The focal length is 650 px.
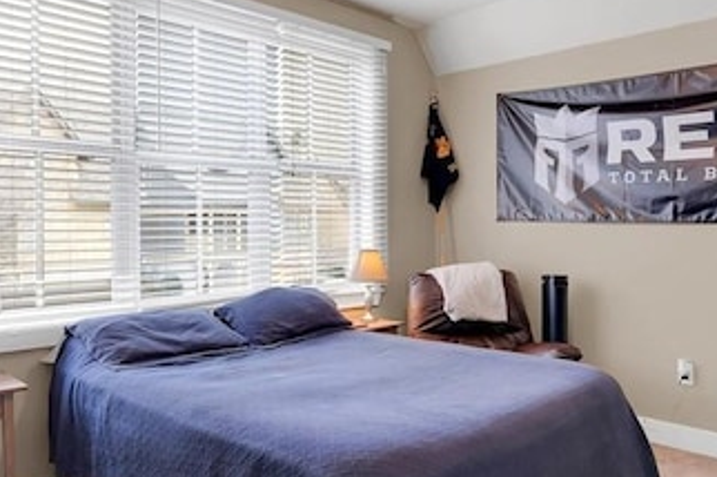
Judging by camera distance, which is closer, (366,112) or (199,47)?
(199,47)

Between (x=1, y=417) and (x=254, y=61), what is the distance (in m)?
2.32

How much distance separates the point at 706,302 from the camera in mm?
3716

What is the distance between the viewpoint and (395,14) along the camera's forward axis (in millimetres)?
4564

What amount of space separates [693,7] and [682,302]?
5.37ft

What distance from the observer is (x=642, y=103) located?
3.88 m

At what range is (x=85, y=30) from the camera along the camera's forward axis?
307cm

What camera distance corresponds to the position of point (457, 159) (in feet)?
15.9

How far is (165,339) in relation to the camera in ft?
9.31

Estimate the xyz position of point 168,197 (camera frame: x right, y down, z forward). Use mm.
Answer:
(-1014, -221, 3420)

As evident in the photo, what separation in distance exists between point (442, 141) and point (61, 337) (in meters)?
2.97

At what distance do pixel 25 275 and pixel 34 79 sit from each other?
35.1 inches

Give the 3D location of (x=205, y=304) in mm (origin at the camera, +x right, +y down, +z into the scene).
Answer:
(-836, 355, 3529)

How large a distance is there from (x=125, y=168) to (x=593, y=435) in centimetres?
241

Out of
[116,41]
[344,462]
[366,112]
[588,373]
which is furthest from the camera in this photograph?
[366,112]

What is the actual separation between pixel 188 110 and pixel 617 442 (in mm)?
2582

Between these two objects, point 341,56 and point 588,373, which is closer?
point 588,373

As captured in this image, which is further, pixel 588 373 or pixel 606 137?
pixel 606 137

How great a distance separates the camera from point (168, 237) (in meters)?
3.43

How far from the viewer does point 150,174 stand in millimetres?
3343

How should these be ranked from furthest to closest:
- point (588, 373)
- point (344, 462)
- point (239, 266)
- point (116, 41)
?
point (239, 266)
point (116, 41)
point (588, 373)
point (344, 462)

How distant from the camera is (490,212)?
465cm

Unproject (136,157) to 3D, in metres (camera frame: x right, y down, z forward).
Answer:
(-1.13, -0.41, 3.26)
